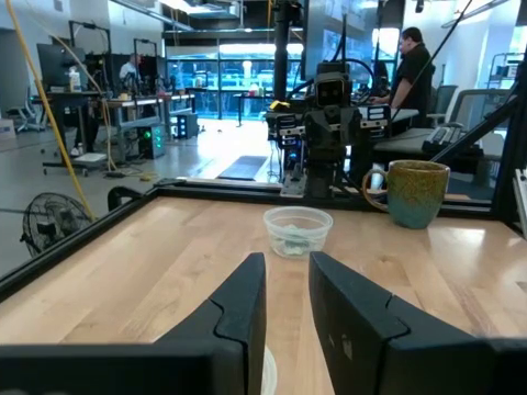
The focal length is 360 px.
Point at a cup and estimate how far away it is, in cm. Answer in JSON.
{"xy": [415, 177], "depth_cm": 62.3}
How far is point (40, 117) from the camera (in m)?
6.451
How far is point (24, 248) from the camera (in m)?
2.670
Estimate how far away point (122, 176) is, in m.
4.571
